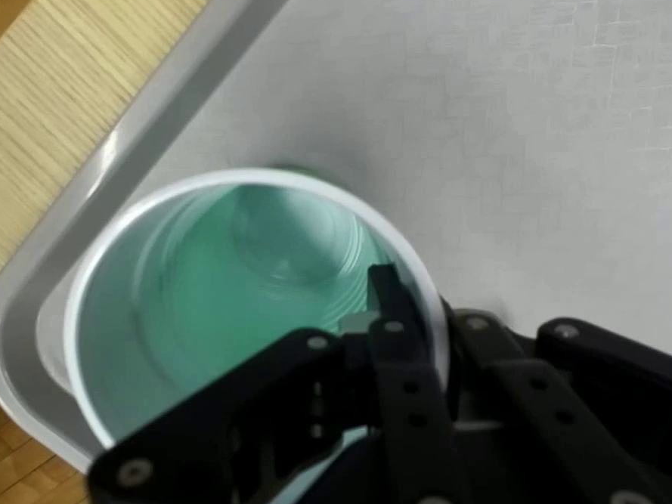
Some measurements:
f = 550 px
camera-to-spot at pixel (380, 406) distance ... 9 cm.
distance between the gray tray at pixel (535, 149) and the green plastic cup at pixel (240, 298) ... 14 cm.
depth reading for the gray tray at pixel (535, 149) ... 23 cm.
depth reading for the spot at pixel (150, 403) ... 17 cm.
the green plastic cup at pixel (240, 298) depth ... 23 cm.
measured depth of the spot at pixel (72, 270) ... 25 cm.
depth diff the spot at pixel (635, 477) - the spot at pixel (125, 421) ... -8 cm.
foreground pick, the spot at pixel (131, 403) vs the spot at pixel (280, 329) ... The spot at pixel (131, 403).
